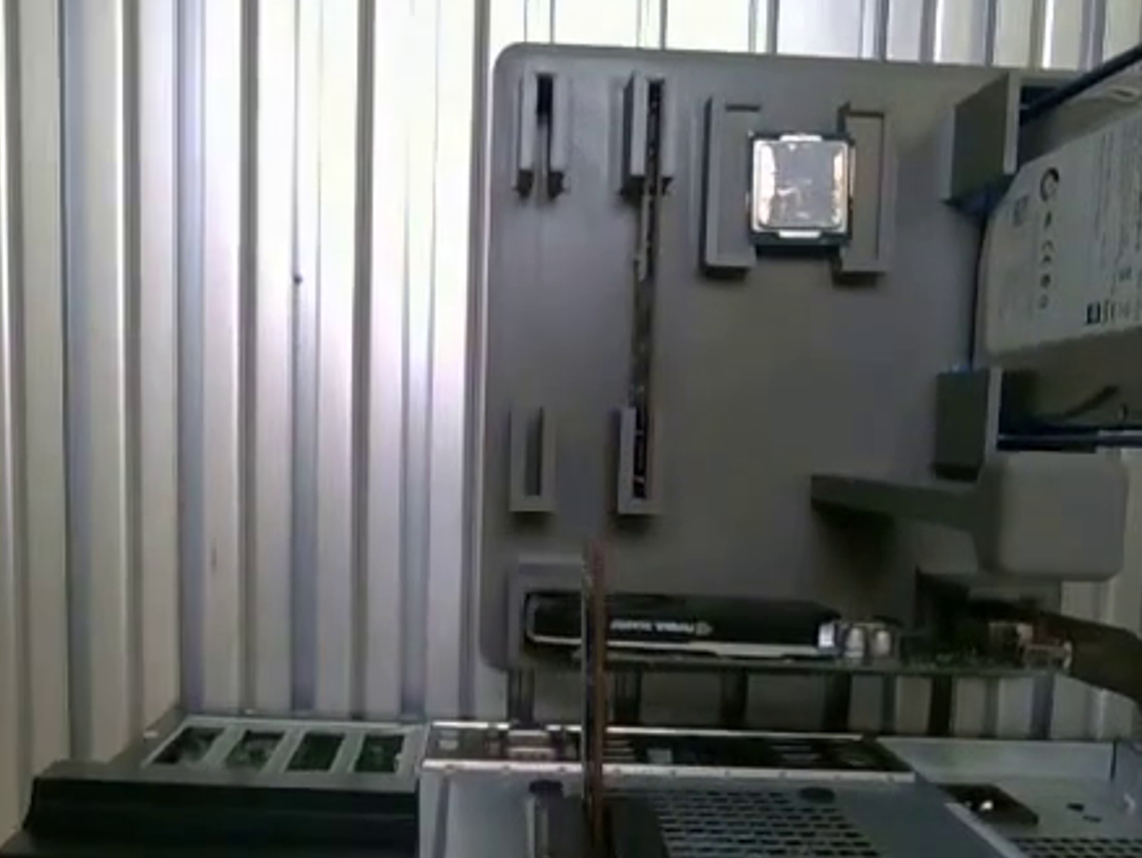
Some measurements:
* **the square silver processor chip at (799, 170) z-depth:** 13.3 in
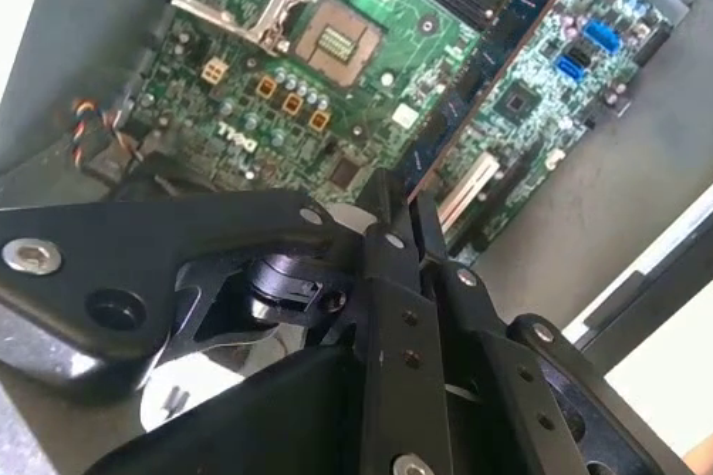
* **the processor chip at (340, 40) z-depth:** 12.9 in
